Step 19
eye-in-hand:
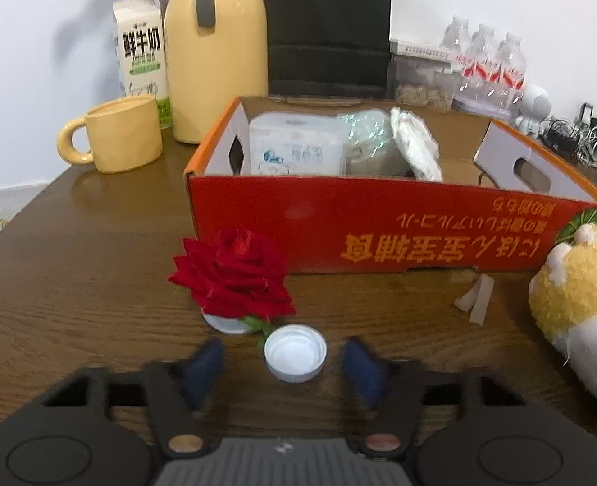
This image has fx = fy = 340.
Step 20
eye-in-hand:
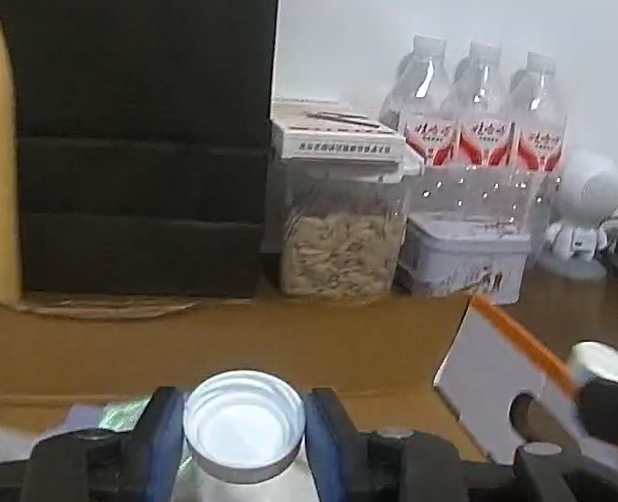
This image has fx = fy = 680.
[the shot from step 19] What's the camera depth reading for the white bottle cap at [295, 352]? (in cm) ~15.4 cm
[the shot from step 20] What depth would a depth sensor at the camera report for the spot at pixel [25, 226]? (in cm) ~51.3 cm
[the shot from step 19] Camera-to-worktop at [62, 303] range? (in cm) ~18.5 cm
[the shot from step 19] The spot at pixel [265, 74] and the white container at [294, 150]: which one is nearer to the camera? the white container at [294, 150]
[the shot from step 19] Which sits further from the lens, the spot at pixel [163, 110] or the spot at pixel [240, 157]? the spot at pixel [163, 110]
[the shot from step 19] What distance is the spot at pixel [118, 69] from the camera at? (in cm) ~43.2 cm
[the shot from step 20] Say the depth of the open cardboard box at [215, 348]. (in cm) ~39.4 cm
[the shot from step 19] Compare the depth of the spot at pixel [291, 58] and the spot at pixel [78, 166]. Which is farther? the spot at pixel [291, 58]
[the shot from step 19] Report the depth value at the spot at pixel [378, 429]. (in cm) ~6.3 cm
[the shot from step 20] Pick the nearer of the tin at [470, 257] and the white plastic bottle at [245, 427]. the white plastic bottle
